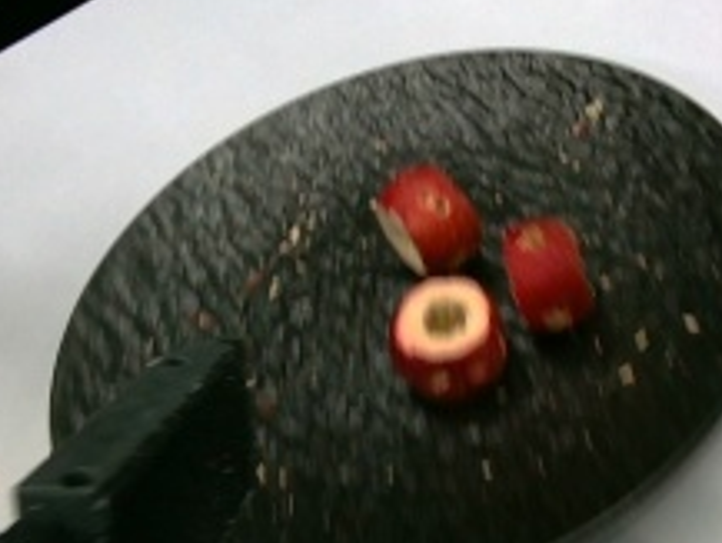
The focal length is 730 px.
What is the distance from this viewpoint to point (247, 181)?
273 mm

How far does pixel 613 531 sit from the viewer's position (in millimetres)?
156

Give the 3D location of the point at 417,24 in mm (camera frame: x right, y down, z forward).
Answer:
(29, -119, 356)

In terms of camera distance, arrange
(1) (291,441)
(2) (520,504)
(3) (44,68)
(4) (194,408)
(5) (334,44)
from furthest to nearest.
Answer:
(3) (44,68)
(5) (334,44)
(1) (291,441)
(2) (520,504)
(4) (194,408)

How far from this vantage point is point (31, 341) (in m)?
0.282

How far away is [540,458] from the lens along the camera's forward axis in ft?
0.520

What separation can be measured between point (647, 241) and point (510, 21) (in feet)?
0.569

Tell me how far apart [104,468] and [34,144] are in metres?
0.370

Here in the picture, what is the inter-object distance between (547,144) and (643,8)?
0.113 meters

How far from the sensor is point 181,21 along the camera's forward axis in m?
0.453

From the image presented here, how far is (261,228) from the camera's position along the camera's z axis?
0.260 meters

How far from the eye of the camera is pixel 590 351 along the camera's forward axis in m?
0.177

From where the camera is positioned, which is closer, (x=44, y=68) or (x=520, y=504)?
(x=520, y=504)

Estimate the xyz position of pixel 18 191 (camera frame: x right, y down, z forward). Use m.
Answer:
(-0.159, -0.037, 0.370)

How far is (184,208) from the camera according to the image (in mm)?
270

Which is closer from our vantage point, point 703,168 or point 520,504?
point 520,504

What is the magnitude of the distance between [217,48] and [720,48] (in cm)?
26.1

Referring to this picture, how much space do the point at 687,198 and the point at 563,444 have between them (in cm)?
8.2

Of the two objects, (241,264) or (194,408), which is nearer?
(194,408)

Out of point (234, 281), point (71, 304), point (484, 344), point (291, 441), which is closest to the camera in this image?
point (484, 344)

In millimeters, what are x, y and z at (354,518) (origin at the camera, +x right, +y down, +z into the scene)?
(-1, 57, 166)

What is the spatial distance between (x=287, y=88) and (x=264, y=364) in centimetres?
17.6

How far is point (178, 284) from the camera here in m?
0.250
